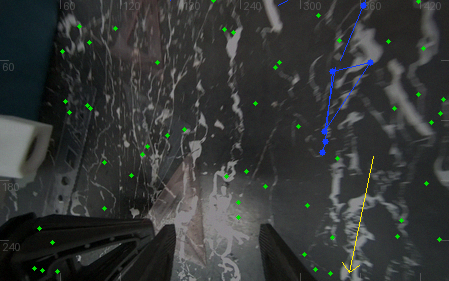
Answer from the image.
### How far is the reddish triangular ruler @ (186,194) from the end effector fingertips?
9.1 centimeters

